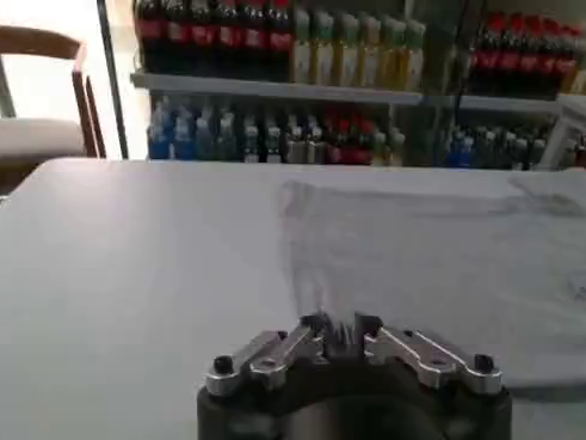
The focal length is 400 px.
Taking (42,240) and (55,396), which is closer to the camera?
(55,396)

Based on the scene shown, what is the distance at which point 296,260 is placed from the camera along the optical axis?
358 mm

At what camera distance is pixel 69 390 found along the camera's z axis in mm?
237

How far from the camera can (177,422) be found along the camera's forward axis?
22.4cm

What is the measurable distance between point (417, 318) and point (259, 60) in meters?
1.050

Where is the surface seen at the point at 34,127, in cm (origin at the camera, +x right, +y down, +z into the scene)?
(-85.2, -30.5, 135.1)

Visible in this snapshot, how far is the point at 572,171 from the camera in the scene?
59.6 centimetres

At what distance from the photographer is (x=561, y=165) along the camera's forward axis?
144.1cm

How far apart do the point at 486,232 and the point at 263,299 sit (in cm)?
26.6

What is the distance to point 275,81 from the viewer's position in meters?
1.198

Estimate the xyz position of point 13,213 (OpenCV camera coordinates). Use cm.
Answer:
(-26.6, -0.6, 39.1)

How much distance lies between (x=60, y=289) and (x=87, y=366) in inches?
3.27

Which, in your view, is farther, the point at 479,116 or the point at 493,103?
the point at 479,116

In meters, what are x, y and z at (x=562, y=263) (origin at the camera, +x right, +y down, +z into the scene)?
(0.274, 0.044, 0.380)

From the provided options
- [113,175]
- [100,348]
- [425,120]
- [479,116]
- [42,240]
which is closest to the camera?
[100,348]

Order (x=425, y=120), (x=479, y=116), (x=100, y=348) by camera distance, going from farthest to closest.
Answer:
(x=479, y=116), (x=425, y=120), (x=100, y=348)

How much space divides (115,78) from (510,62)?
1199mm

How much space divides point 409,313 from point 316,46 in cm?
103.9

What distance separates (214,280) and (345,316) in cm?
11.1

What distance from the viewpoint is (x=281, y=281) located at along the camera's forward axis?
332 mm

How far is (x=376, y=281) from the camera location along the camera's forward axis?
34.0 centimetres

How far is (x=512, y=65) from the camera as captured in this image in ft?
4.102

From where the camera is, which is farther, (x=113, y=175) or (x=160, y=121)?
(x=160, y=121)
